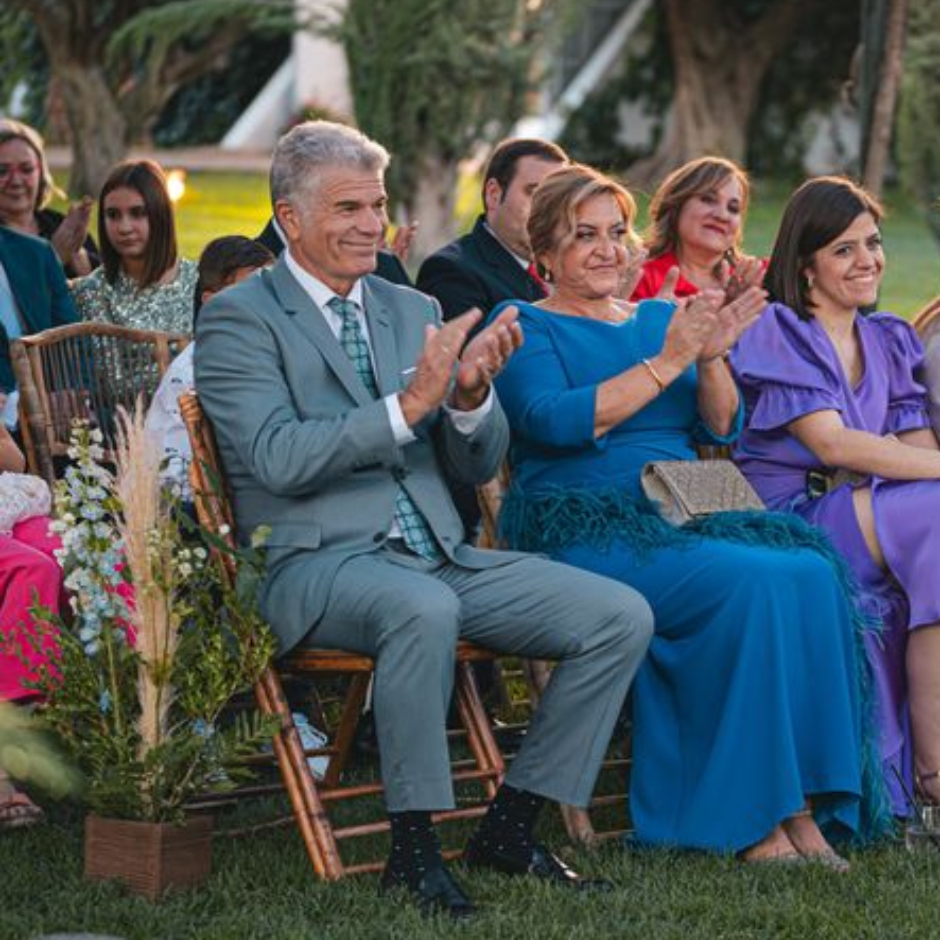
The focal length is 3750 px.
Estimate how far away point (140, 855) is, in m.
7.869
